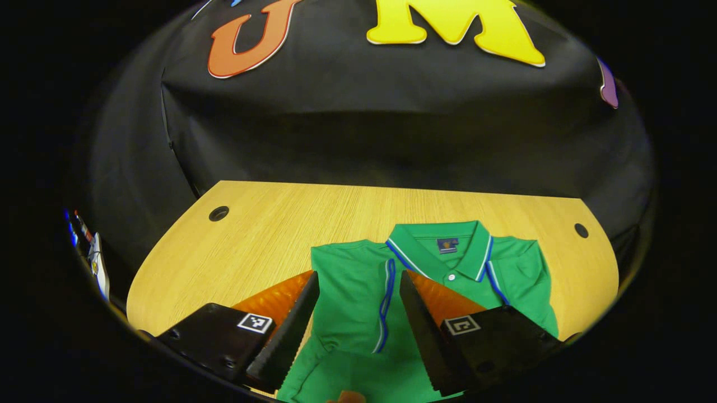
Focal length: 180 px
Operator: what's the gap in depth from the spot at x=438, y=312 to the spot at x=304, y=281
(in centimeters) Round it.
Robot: 5 centimeters
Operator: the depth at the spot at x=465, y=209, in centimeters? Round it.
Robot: 32 centimeters
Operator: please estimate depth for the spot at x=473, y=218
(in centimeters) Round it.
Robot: 31 centimeters
